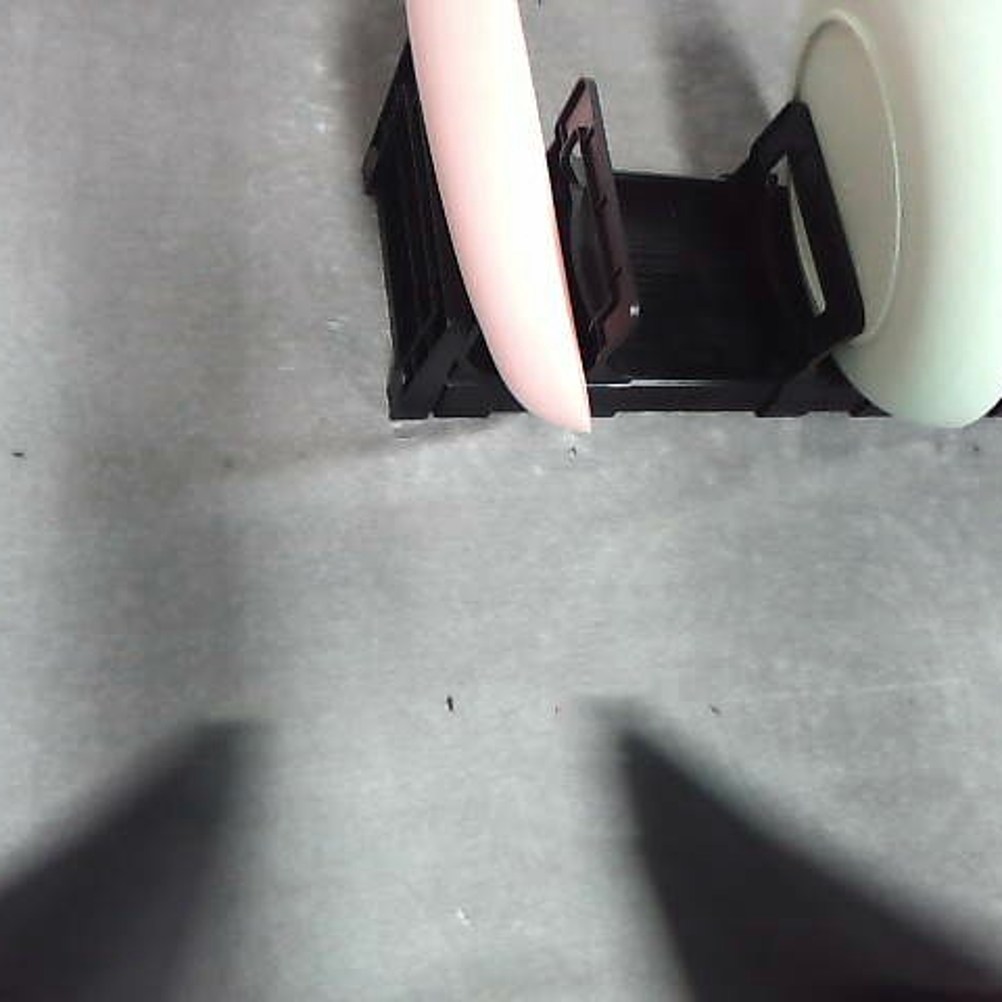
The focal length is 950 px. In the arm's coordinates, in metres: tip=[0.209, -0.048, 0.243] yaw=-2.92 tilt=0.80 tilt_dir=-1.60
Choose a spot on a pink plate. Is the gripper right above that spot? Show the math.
Pink plate: pixel (495, 199)
Where the gripper would land: (266, 847)
Offset right in the picture ≈ 0.035 m
Offset up in the picture ≈ 0.149 m
Picture right, in the arm's axes = (cos(yaw), sin(yaw)) = (cos(-2.92), sin(-2.92)) = (-0.976, -0.220)
Picture up, in the arm's axes = (-sin(yaw), cos(yaw)) = (0.220, -0.976)
Move = offset right × picture right + offset up × picture up = 0.035 × (-0.976, -0.220) + 0.149 × (0.220, -0.976) = (-0.001, -0.153) m
Goal = tip + move = (0.209, -0.048) + (-0.001, -0.153) = (0.208, -0.201) m
Length of the move = √((-0.001)² + (-0.153)²) = 0.153 m
Lined up (within 0.02 m)? 0.153 ≥ 0.02, so no
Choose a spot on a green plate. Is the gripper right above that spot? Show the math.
Green plate: pixel (934, 199)
Where the gripper would land: (266, 847)
Offset right in the picture ≈ 0.178 m
Offset up in the picture ≈ 0.180 m
Picture right, in the arm's axes = (cos(yaw), sin(yaw)) = (cos(-2.92), sin(-2.92)) = (-0.976, -0.220)
Picture up, in the arm's axes = (-sin(yaw), cos(yaw)) = (0.220, -0.976)
Move = offset right × picture right + offset up × picture up = 0.178 × (-0.976, -0.220) + 0.180 × (0.220, -0.976) = (-0.134, -0.215) m
Goal = tip + move = (0.209, -0.048) + (-0.134, -0.215) = (0.075, -0.263) m
Length of the move = √((-0.134)² + (-0.215)²) = 0.253 m
Lined up (within 0.02 m)? 0.253 ≥ 0.02, so no
